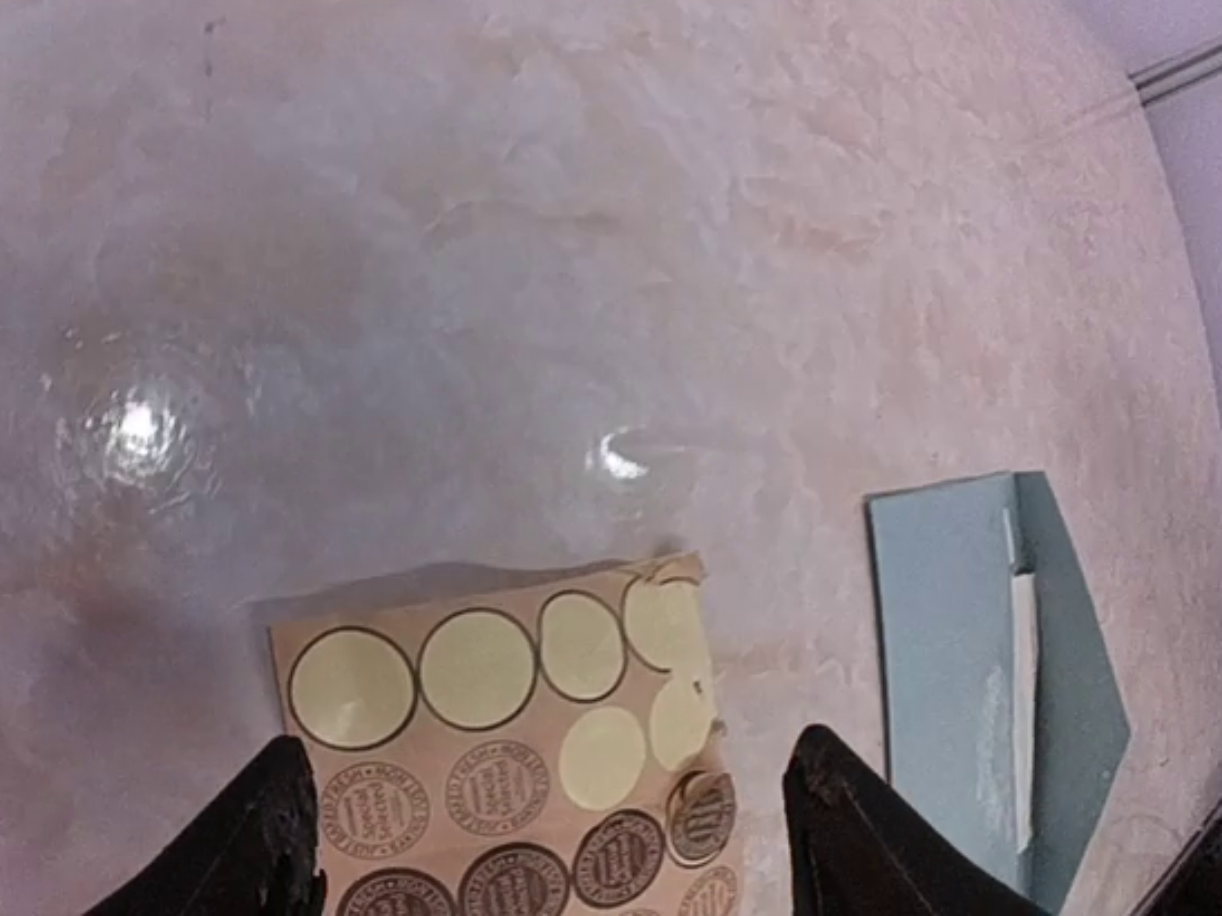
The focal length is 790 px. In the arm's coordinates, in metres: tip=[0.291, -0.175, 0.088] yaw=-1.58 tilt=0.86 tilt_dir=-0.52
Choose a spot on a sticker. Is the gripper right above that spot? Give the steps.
Sticker: at (497, 792)
Spot straight below the gripper: (375, 703)
Offset right in the image ≈ 0.028 m
Offset up in the image ≈ -0.023 m
Image right, in the arm's axes = (cos(yaw), sin(yaw)) = (cos(-1.58), sin(-1.58)) = (-0.009, -1.000)
Image up, in the arm's axes = (-sin(yaw), cos(yaw)) = (1.000, -0.009)
Move = offset right · image right + offset up · image up = 0.028 · (-0.009, -1.000) + (-0.023) · (1.000, -0.009) = (-0.023, -0.028) m
Goal = tip + move = (0.291, -0.175) + (-0.023, -0.028) = (0.268, -0.203) m
Distance to move = √((-0.023)² + (-0.028)²) = 0.036 m
Lined up (within 0.02 m)? 0.036 ≥ 0.02, so no
